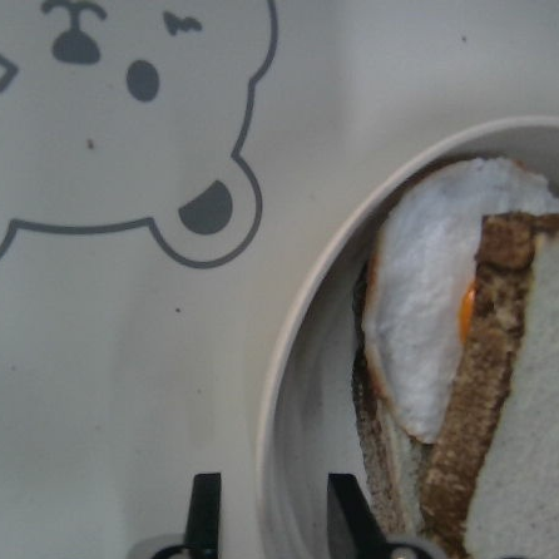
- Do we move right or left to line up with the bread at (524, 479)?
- Confirmed: right.
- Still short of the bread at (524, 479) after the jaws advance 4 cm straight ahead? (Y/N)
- N
